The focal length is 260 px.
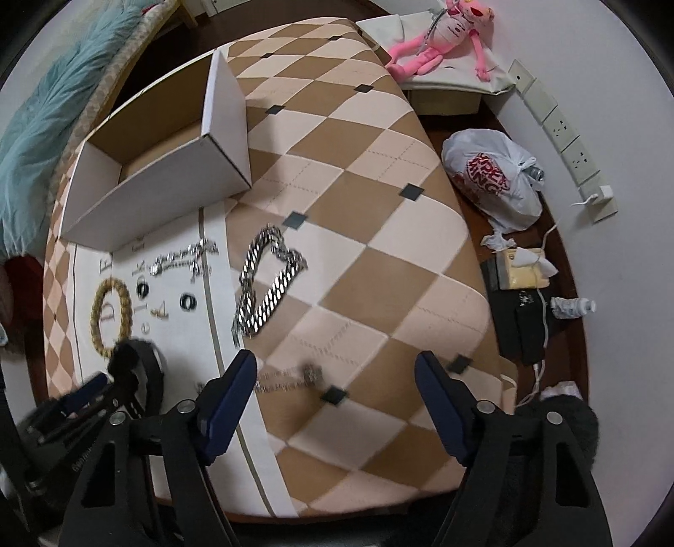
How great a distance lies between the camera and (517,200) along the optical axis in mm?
452

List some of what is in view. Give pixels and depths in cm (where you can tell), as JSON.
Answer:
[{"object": "plastic bag", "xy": [497, 177], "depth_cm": 42.7}, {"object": "wall socket strip", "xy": [555, 122]}, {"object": "thin chain", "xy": [291, 378]}, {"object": "pink plush toy", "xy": [442, 38]}, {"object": "teal blanket", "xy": [38, 118]}, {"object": "heavy chain", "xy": [269, 277]}]

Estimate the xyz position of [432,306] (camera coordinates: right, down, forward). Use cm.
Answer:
(6.2, 1.3, 15.7)

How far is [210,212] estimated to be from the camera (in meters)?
0.184

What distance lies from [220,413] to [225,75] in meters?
0.232

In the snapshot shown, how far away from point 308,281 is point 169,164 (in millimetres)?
120

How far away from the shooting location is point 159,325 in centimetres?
17.6

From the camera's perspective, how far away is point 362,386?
156 mm

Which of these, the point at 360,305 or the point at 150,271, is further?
the point at 150,271

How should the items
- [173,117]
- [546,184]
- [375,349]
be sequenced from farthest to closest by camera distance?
[546,184] > [173,117] > [375,349]

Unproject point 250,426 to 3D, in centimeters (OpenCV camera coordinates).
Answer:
(-6.0, 10.0, 15.9)

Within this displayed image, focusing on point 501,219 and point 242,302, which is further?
point 501,219

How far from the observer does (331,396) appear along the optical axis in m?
0.157

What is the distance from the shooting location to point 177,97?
163 millimetres

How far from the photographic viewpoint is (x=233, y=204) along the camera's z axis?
183mm

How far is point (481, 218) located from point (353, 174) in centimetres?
56.0

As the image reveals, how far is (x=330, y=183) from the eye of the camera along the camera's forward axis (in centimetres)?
17.6

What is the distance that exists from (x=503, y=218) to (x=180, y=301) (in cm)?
66.6
